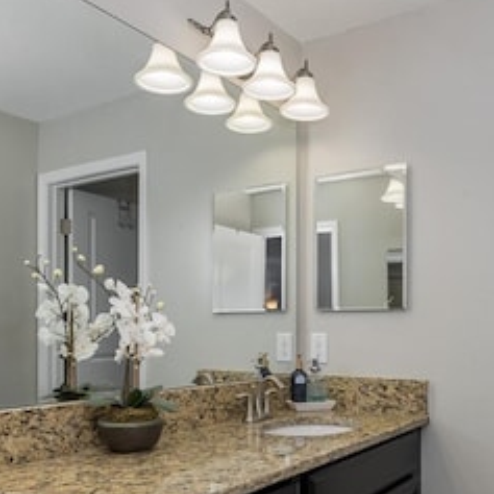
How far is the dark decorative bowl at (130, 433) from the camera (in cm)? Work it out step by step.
Edges: (95, 428), (165, 425)
Real size ~ 17.7 cm
Size in pixels = sqrt((165 - 95)**2 + (428 - 425)**2) = 70 px
Focal length ~ 600 px
Depth = focal length * real size / size in pixels = 600 * 17.7 / 70 = 151.7 cm
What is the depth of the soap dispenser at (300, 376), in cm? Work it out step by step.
Edges: (300, 355), (297, 403)
Real size ~ 19.1 cm
Size in pixels = sqrt((300 - 297)**2 + (403 - 355)**2) = 48 px
Depth = focal length * real size / size in pixels = 600 * 19.1 / 48 = 238.8 cm
